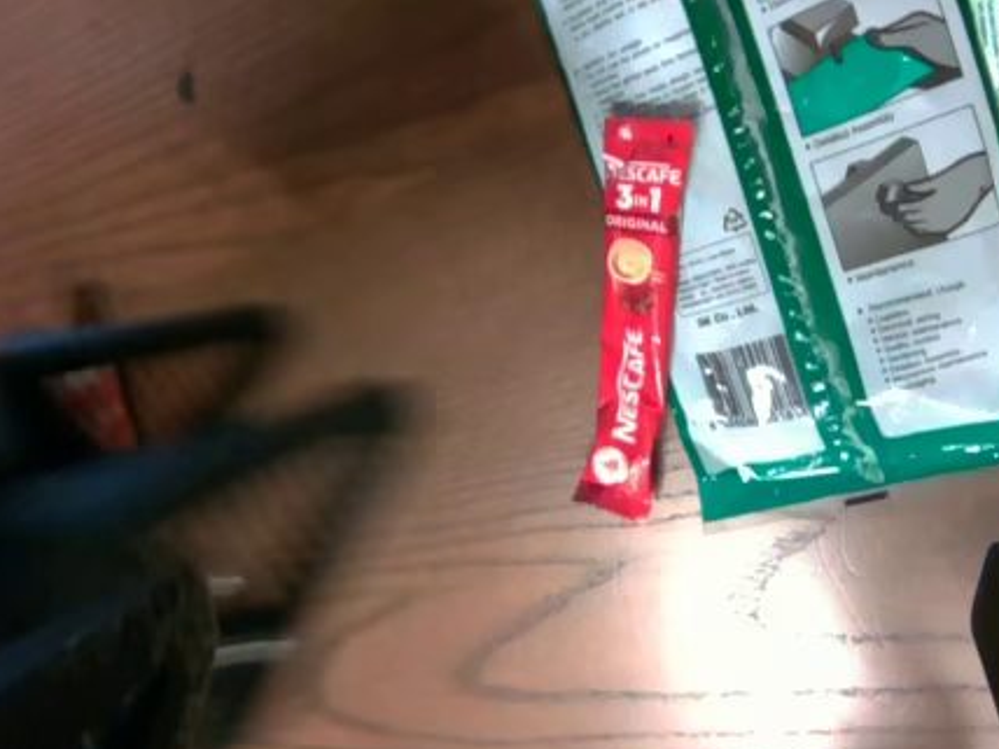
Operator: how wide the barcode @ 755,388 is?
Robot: 1.3 inches
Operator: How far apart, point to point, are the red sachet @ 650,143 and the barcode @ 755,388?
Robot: 3.8 inches
